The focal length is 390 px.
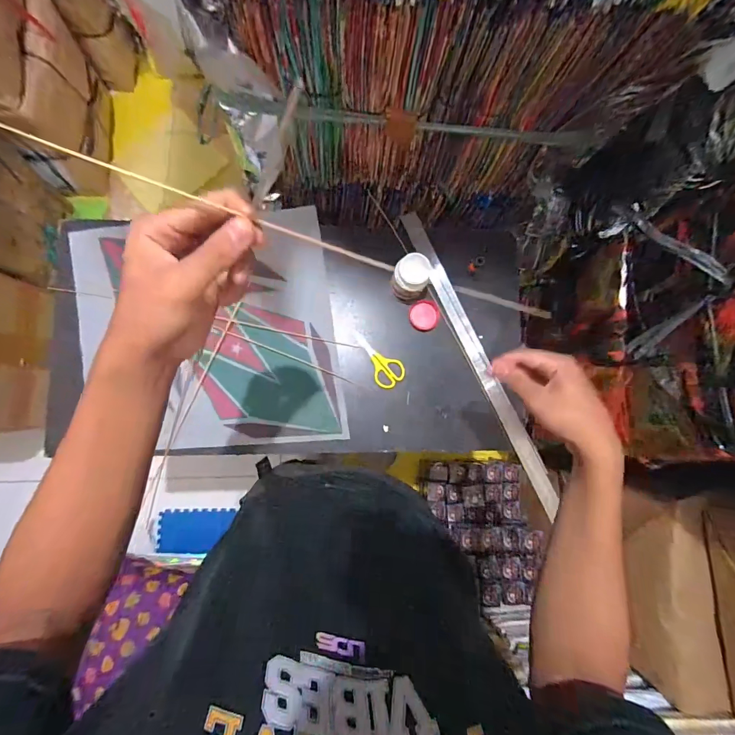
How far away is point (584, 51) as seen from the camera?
45.5cm

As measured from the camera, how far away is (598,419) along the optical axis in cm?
38.2

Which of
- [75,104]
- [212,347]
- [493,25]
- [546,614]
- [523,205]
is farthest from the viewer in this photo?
[75,104]

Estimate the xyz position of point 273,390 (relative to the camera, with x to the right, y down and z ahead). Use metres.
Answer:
(-0.160, 0.040, 0.656)

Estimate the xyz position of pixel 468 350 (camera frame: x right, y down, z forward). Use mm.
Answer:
(178, -31, 678)

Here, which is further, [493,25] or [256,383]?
[256,383]

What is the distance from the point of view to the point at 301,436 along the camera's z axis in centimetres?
65.9

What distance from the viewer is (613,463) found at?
0.363 meters

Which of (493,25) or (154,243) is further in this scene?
(493,25)

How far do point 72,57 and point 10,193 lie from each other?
53.2 cm

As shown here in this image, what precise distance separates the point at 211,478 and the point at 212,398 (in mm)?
848

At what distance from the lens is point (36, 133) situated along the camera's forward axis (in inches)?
42.82

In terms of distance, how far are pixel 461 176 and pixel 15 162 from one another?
1168 millimetres

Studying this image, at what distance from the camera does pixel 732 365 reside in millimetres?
469

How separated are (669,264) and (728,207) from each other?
0.304 ft

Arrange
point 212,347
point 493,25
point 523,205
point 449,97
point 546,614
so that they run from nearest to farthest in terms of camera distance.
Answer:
point 546,614 → point 493,25 → point 449,97 → point 212,347 → point 523,205

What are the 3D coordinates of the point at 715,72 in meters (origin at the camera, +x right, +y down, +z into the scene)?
(0.402, -0.340, 0.445)

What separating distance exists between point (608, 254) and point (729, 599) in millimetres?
633

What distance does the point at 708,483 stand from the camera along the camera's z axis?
683 millimetres

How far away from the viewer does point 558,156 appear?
64.6 centimetres

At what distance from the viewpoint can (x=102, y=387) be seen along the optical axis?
26.9cm

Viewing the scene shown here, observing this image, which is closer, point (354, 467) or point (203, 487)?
point (354, 467)

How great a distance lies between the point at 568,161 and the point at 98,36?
5.267 feet
